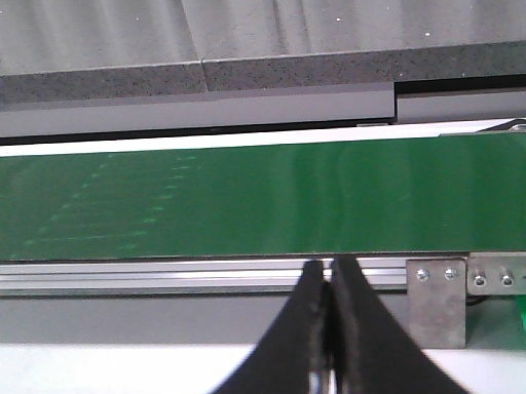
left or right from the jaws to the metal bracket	right
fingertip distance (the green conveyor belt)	9 inches
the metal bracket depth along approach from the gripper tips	6 inches
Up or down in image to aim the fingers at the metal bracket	down
